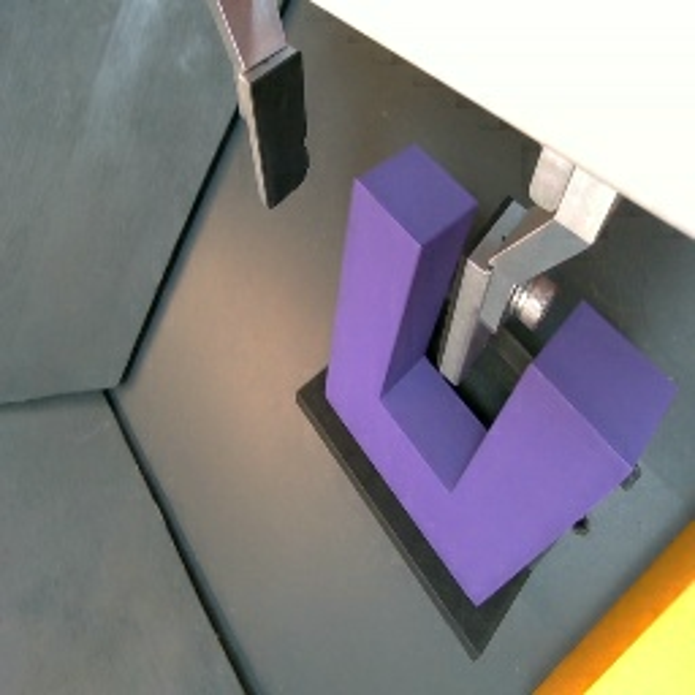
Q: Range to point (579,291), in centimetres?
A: approx. 18.9 centimetres
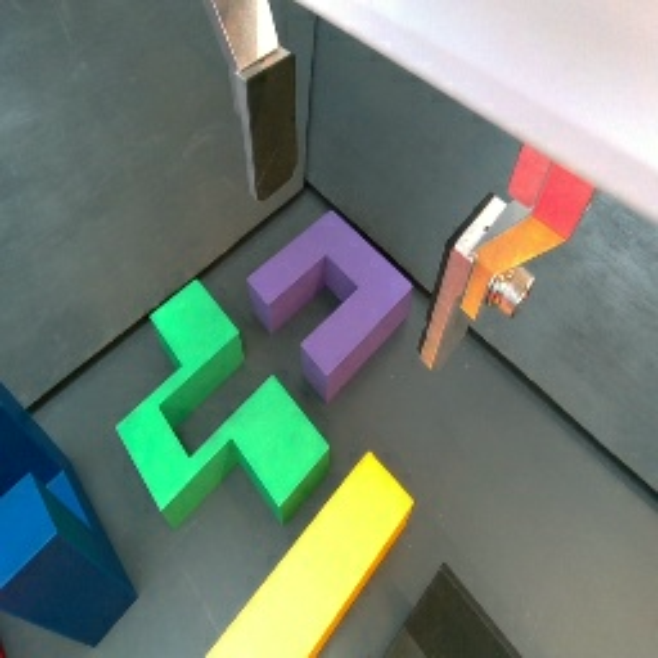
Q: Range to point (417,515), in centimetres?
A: approx. 27.9 centimetres
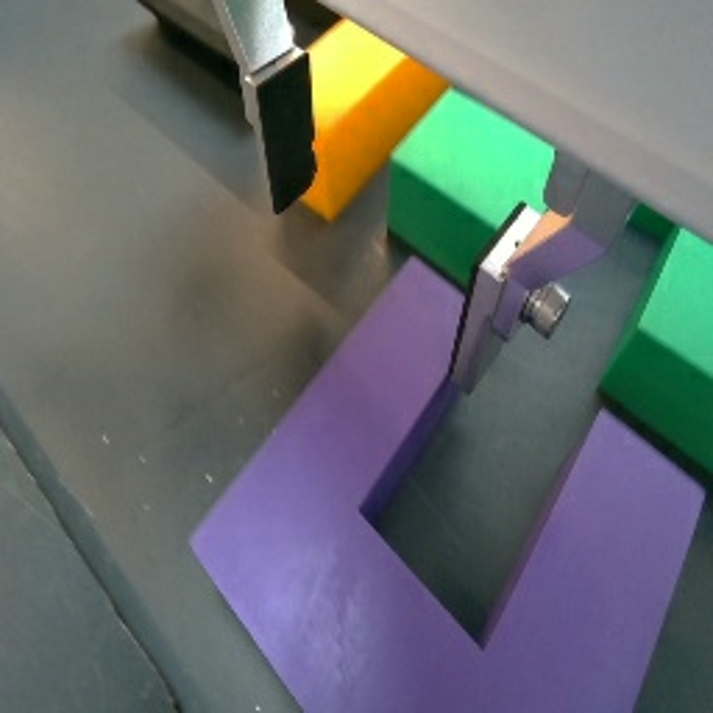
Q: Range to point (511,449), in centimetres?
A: approx. 15.5 centimetres
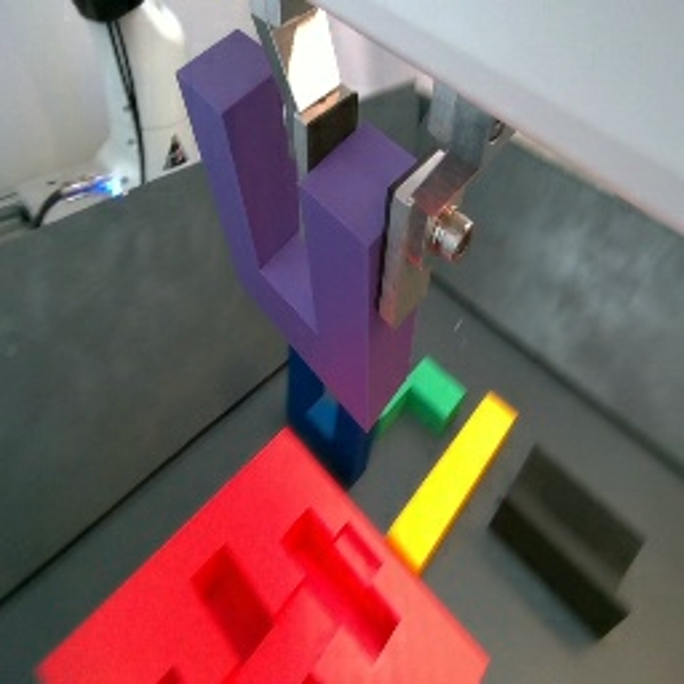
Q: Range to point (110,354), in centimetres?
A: approx. 40.9 centimetres
